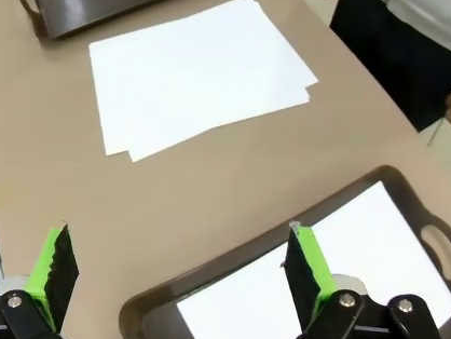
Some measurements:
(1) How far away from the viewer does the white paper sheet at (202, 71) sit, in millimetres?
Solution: ~586 millimeters.
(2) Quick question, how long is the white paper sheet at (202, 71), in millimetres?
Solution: ~315 millimeters.
